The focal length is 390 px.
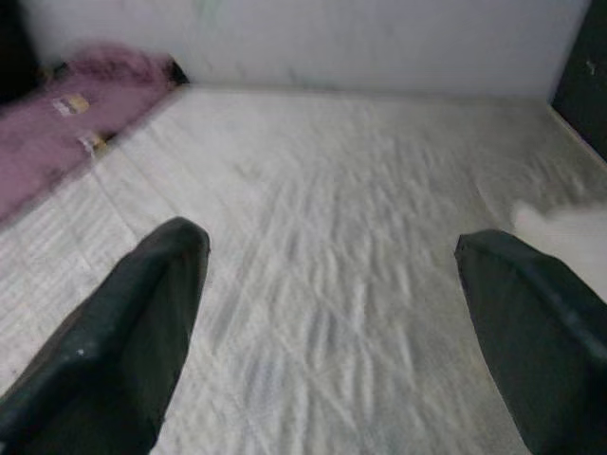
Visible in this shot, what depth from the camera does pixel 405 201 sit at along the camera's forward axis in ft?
2.771

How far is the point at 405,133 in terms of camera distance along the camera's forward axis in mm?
1109

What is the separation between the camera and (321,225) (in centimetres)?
78.2

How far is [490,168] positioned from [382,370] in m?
0.647

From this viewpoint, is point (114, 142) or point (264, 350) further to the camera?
point (114, 142)

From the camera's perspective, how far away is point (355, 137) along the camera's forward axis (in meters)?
1.085

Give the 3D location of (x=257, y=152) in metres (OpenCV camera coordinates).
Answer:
(-0.119, -0.190, 1.025)

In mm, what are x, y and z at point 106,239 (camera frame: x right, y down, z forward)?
(-385, 30, 762)

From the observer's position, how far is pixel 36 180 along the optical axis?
90.4cm

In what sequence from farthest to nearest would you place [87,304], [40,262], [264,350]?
[40,262], [264,350], [87,304]

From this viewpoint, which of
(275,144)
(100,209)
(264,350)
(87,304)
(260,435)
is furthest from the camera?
(275,144)

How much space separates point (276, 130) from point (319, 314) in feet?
2.214

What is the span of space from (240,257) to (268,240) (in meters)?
0.068

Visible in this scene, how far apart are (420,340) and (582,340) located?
0.547 metres

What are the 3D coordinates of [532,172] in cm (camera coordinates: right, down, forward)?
(55.4, -12.3, 93.2)

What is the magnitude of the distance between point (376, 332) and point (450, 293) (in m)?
0.155

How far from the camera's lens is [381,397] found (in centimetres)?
50.1

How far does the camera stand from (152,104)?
125.0 centimetres

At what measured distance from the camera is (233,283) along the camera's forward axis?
0.658m

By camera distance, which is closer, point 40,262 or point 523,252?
point 523,252

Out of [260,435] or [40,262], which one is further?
[40,262]

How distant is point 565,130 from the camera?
109.8cm

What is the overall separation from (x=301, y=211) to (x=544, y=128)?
800 mm
